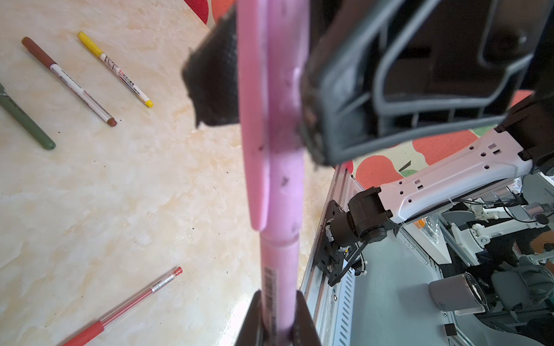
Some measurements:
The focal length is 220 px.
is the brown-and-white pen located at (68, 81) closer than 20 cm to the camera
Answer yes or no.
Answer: no
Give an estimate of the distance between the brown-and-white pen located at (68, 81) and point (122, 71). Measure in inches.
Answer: 3.6
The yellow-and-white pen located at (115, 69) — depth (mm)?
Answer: 354
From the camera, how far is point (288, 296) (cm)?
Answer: 6.5
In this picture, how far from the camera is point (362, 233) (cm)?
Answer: 41.7
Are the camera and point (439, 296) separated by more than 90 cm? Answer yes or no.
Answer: no
